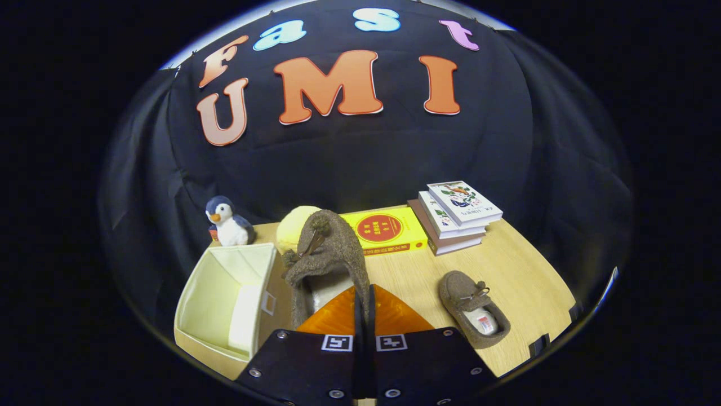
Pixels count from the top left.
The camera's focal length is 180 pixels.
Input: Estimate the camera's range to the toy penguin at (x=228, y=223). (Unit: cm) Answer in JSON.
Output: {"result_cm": 48.2}
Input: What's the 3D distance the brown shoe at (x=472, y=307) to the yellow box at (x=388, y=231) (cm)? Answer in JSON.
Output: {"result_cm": 33.0}
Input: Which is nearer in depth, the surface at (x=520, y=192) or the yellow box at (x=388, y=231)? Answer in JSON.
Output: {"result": "yellow box at (x=388, y=231)"}
